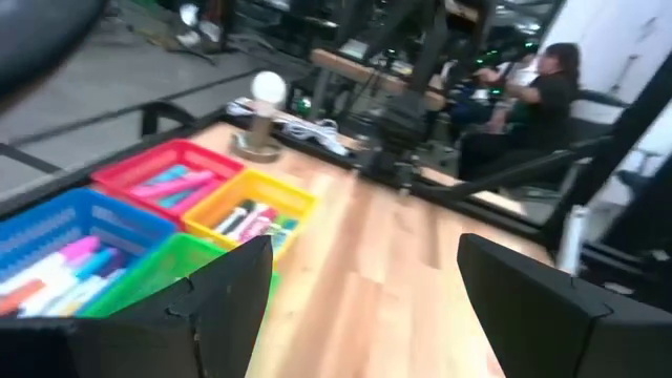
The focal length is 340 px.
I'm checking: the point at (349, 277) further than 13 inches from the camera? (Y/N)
Y
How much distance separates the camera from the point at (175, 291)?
Roughly 2.7 inches
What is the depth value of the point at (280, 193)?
Roughly 19.1 inches
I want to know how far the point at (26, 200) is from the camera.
Roughly 14.8 inches
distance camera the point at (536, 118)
Roughly 75.5 inches
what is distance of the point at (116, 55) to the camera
Roughly 134.0 inches
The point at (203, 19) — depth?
Roughly 161.6 inches
